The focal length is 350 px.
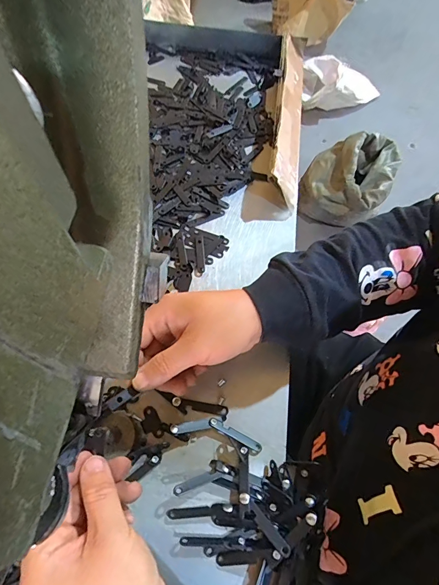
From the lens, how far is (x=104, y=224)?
0.496 feet

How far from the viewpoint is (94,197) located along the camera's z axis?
146mm

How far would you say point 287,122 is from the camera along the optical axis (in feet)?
1.524

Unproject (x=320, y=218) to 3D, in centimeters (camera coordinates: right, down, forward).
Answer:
(40.6, -29.8, 142.5)

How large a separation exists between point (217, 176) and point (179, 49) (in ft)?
0.931

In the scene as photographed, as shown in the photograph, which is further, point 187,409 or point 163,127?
point 163,127

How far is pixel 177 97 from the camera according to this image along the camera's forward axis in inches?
20.75

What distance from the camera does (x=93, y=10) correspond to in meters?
0.111

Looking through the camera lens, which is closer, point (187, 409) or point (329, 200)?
point (187, 409)

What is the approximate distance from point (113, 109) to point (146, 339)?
19.0 centimetres

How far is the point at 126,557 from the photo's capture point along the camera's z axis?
0.204 m

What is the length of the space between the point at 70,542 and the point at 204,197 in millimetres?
359

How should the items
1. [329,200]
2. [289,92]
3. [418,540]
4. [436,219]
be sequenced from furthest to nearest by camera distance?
[329,200] > [289,92] > [436,219] > [418,540]

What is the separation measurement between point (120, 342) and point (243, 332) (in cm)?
11.6

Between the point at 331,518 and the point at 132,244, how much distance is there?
30.4 cm

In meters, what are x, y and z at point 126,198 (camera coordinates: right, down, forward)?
(-0.038, -0.038, 0.145)

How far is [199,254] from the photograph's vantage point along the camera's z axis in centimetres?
40.3

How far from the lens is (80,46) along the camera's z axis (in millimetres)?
118

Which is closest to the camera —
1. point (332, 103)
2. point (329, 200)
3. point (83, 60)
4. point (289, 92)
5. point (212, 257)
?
point (83, 60)

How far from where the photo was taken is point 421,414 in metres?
0.256

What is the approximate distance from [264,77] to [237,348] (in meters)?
0.466

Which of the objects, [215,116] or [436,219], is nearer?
[436,219]

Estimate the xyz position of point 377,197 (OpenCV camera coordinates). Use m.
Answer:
(0.537, -0.322, 1.203)
